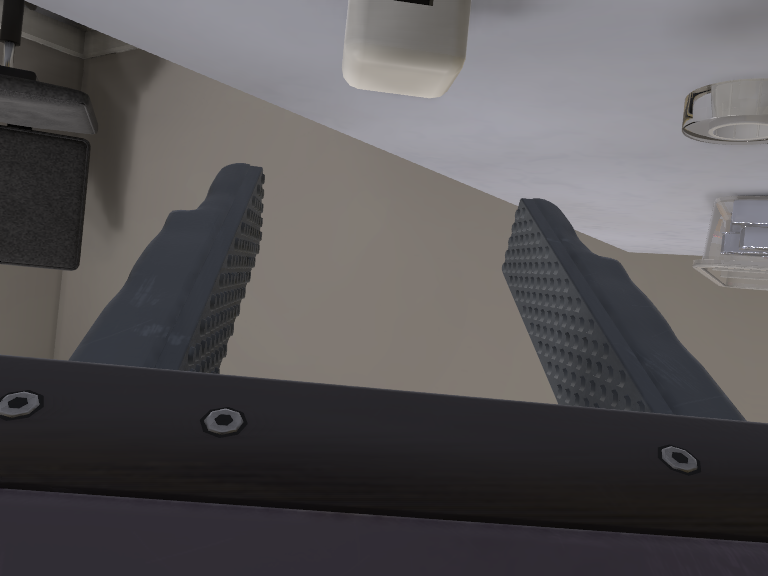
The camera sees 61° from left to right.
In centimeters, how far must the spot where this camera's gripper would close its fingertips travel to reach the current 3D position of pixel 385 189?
147.9

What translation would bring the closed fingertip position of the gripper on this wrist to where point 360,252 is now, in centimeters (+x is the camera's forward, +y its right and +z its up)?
(149.3, -6.2, 7.3)

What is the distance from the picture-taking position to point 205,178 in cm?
203.6

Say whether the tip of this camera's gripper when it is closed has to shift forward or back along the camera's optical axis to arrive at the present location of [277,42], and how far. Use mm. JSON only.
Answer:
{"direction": "forward", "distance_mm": 103}

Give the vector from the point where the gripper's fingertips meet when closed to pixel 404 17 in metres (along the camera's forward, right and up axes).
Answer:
(-0.001, 0.005, 0.058)

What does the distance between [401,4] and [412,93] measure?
32 millimetres

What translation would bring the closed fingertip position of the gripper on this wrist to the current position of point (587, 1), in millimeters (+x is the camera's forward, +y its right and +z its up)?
(35, 68, 78)

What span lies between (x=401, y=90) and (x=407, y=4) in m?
0.030

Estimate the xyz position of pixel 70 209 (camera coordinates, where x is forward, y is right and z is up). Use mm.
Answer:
(2088, -1007, 252)

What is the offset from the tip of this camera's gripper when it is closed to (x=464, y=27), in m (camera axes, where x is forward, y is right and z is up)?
(0.003, 0.022, 0.056)

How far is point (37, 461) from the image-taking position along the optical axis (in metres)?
0.060

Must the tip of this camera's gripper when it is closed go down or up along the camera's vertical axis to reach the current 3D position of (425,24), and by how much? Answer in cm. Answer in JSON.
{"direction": "up", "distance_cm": 5.6}

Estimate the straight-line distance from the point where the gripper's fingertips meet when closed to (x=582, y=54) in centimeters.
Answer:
13.8

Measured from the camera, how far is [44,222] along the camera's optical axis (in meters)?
2.064

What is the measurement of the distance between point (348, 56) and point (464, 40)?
0.034 meters

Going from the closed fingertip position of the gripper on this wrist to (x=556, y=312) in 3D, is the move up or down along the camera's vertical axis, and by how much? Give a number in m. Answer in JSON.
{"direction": "down", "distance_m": 0.024}

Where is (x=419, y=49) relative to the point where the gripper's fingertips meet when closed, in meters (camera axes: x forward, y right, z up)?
(0.000, 0.009, 0.049)

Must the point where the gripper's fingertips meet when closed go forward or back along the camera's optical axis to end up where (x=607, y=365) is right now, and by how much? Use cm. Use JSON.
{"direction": "back", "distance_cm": 6.8}

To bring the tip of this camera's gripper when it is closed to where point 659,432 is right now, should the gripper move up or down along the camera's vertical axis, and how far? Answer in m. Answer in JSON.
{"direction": "down", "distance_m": 0.036}

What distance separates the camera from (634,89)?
301mm
